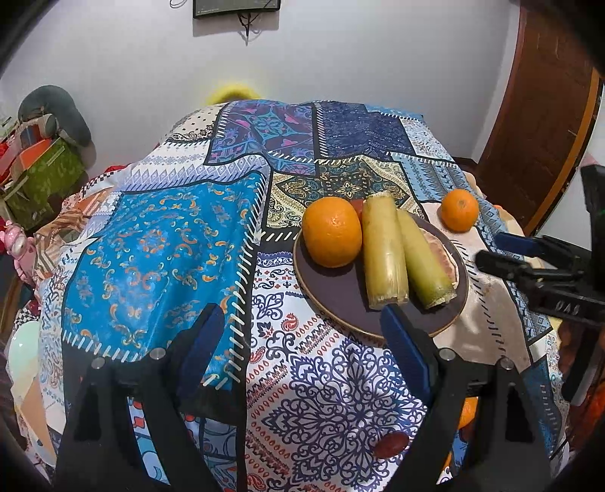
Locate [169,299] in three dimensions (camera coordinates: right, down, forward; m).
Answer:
(-0.115, 0.047, 0.172)

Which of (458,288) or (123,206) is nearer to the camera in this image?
(458,288)

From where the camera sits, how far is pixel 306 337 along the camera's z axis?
0.182m

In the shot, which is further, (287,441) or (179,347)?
(287,441)

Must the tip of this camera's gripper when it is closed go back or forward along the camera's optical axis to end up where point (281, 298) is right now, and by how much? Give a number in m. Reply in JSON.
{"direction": "forward", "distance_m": 0.067}

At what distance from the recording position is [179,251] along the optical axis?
202 mm

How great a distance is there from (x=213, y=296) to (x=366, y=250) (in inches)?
5.65

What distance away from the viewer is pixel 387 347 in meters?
0.180

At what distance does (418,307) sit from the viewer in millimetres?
194

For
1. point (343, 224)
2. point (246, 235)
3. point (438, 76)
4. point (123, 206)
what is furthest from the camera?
point (438, 76)

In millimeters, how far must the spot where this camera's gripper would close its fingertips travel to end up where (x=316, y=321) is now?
71

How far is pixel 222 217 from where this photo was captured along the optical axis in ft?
0.871

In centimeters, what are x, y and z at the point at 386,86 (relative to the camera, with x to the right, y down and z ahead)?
(49.8, -94.8, 109.8)

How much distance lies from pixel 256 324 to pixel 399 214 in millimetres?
176

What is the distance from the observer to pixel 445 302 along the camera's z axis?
0.190m

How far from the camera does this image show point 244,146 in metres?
0.330

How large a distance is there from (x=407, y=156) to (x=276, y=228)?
12.54 inches

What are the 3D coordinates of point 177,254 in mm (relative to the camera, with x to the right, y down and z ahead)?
(-121, 10, 199)

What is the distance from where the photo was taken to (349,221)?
20.1 centimetres

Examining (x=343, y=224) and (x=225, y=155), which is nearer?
(x=343, y=224)

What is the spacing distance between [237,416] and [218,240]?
0.177m

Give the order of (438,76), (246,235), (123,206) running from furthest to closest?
1. (438,76)
2. (123,206)
3. (246,235)

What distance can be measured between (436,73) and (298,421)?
5.837ft

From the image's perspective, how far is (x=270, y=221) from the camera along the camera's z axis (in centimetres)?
27.4

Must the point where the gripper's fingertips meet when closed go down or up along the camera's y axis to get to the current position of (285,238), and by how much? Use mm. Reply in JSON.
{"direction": "up", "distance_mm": 41}

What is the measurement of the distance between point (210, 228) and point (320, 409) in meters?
0.211

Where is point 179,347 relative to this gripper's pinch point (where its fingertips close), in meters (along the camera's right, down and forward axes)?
(-0.047, 0.004, -0.058)
